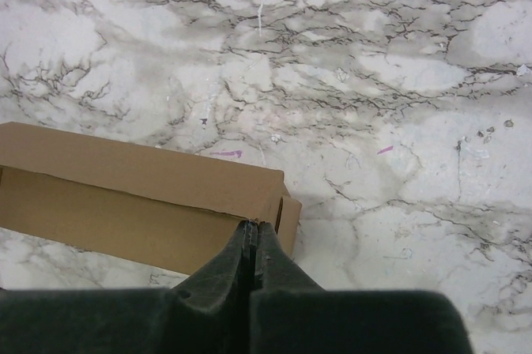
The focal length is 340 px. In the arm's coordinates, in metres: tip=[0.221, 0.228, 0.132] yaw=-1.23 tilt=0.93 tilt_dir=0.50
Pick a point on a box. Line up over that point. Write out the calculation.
Box: at (55, 171)
Going straight down, the gripper lands at: (291, 218)
Offset right in the picture ≈ -0.106 m
Offset up in the picture ≈ 0.027 m
Picture right, in the arm's axes = (cos(yaw), sin(yaw)) = (cos(-1.23), sin(-1.23)) = (0.334, -0.942)
Picture up, in the arm's axes = (-sin(yaw), cos(yaw)) = (0.942, 0.334)
Move = offset right · picture right + offset up · picture up = -0.106 · (0.334, -0.942) + 0.027 · (0.942, 0.334) = (-0.010, 0.109) m
Goal = tip + move = (0.221, 0.228) + (-0.010, 0.109) = (0.211, 0.337) m
Distance to move = √((-0.010)² + 0.109²) = 0.109 m
Lined up before moving (within 0.02 m)? 0.109 ≥ 0.02, so no
